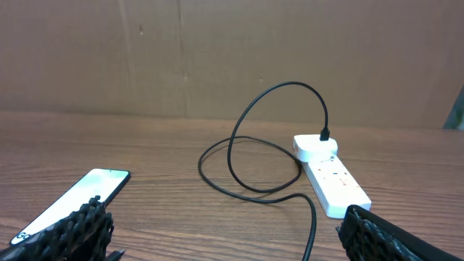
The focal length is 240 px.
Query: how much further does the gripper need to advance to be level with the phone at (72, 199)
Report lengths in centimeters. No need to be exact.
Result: Estimated 20 centimeters.
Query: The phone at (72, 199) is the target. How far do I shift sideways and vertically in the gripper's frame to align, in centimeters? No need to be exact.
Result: You'd move 23 centimeters left and 17 centimeters down.
